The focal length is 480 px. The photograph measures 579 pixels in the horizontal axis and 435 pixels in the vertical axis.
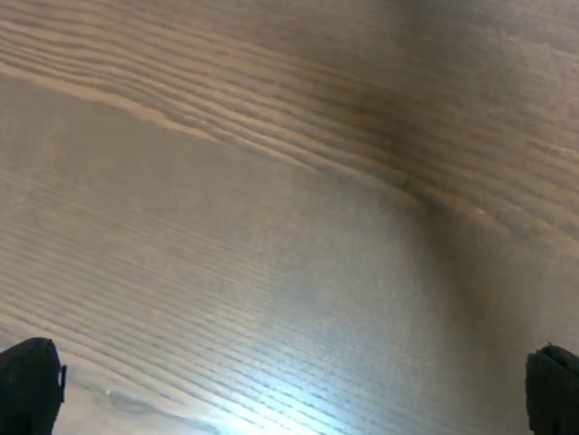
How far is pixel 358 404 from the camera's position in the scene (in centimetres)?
32.3

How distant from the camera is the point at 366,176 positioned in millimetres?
341

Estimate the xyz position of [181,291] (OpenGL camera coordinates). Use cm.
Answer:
(-7.6, -5.2, -34.3)

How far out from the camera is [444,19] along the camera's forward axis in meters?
0.351

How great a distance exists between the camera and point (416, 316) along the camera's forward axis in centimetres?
32.6

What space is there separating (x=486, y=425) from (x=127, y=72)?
0.360 m

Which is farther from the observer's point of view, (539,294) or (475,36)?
(475,36)

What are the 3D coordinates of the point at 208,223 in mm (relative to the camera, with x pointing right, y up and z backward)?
(-58, -4, -348)

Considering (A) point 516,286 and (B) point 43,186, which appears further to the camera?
(B) point 43,186

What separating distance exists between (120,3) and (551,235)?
0.369 m

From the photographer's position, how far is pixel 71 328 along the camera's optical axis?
0.347 m

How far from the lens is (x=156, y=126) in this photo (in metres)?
0.361

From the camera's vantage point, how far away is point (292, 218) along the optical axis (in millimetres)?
342

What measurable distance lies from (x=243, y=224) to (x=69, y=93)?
0.174 m

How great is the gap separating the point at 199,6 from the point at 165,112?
9.0 cm

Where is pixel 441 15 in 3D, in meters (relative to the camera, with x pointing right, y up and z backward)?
(0.114, 0.152, -0.352)

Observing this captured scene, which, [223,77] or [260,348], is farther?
[223,77]

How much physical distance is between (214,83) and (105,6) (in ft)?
0.376

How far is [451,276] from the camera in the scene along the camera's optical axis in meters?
0.327

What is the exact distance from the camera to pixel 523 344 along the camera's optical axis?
31.8 cm

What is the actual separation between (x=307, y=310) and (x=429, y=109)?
0.168m
